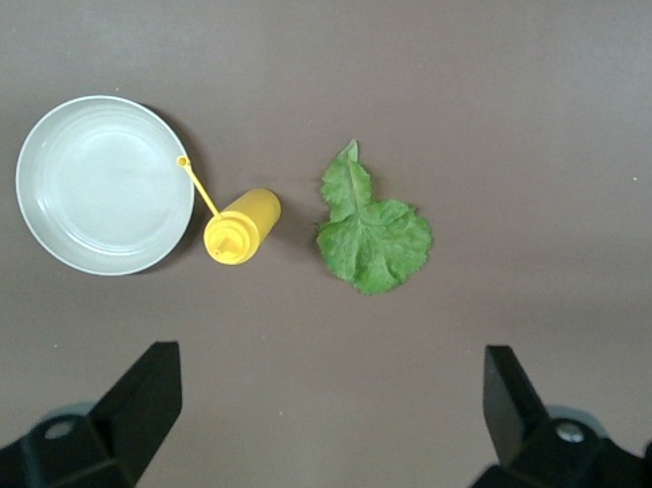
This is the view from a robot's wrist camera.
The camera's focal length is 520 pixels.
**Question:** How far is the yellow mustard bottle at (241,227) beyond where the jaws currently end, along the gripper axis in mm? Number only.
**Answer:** 267

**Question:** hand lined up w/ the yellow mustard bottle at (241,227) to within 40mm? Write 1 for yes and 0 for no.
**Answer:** 0

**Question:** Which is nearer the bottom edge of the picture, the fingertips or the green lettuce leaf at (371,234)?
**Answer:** the fingertips

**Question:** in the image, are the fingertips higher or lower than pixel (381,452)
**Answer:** higher

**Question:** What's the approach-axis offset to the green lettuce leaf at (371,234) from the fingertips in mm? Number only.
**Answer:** 396

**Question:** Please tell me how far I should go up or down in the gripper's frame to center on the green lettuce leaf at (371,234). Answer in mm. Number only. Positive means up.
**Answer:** -57

